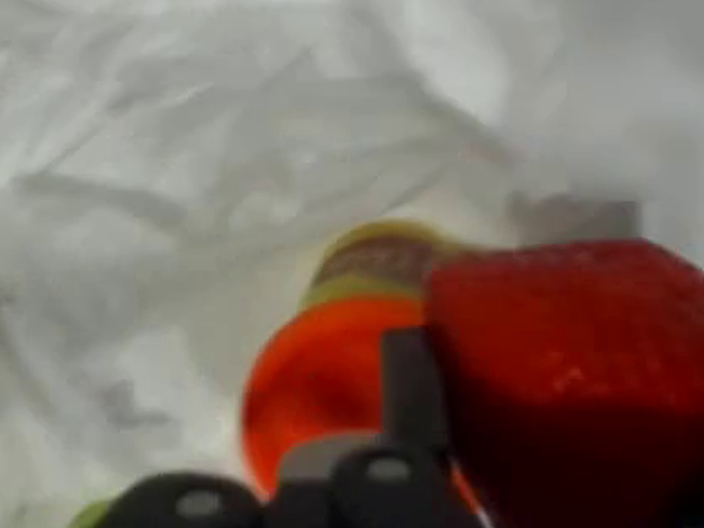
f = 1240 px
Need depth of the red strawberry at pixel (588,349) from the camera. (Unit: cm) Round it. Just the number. 15
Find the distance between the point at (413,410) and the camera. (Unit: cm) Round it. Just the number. 14
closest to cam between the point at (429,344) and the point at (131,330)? point at (429,344)
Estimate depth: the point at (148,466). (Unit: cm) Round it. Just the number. 30
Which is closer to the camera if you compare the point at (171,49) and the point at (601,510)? point at (601,510)
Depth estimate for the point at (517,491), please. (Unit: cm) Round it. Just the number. 15
